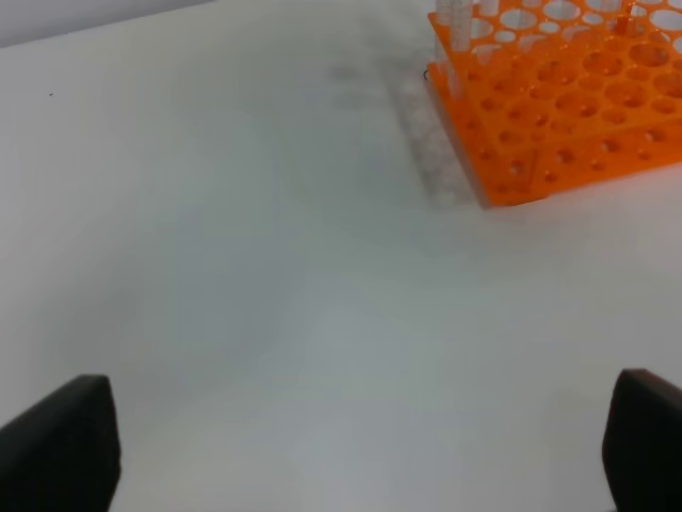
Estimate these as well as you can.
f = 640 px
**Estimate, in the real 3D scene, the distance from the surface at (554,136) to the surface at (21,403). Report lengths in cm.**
35.2

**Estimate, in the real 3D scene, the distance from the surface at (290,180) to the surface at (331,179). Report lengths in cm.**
3.0

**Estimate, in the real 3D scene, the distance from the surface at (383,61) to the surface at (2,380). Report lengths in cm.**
38.3

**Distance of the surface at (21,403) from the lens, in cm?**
35.8

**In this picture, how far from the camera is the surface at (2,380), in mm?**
368

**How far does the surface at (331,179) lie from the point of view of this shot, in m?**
0.468

